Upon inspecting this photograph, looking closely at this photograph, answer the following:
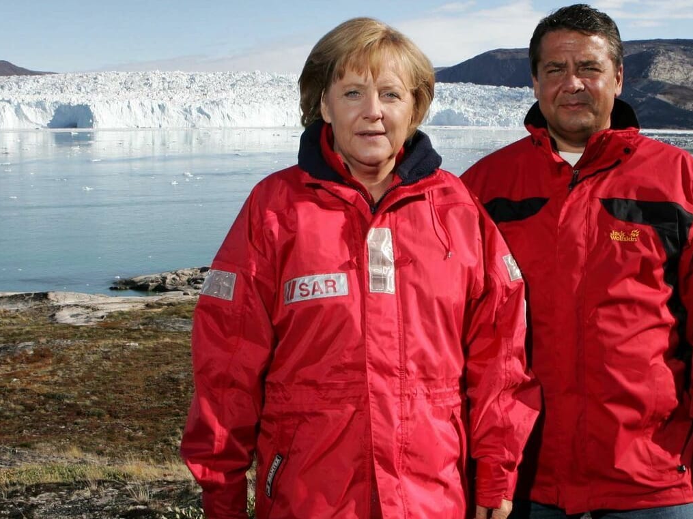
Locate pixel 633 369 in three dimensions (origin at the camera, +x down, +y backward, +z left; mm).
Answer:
(301, -2192, -781)

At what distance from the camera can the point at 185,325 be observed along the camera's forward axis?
15.6 meters

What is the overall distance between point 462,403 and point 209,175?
125ft

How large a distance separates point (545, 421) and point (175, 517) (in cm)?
222

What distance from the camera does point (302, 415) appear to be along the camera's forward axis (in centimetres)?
190

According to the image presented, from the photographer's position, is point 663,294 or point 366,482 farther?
point 663,294

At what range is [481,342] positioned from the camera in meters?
2.04

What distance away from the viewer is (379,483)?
1.86 m

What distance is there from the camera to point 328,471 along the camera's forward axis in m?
1.87

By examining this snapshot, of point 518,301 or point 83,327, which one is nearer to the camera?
point 518,301

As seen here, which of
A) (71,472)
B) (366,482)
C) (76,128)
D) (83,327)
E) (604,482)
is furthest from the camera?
(76,128)

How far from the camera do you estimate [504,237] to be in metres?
2.37

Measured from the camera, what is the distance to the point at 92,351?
13.2 m

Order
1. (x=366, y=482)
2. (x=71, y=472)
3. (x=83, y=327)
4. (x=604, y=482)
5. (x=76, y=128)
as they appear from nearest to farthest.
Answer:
(x=366, y=482), (x=604, y=482), (x=71, y=472), (x=83, y=327), (x=76, y=128)

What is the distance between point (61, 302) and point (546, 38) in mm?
17291

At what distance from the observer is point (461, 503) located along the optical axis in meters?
1.99

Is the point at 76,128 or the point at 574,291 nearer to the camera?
the point at 574,291

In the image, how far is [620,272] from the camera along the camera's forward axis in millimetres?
2208

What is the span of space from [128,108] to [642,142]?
74816 millimetres

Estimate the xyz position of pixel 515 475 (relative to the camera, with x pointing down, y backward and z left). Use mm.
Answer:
(547, -2029, -429)

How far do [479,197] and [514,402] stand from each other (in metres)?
0.70

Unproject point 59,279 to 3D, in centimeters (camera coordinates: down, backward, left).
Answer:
(55, -2097, 767)

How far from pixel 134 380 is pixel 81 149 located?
46.9 meters
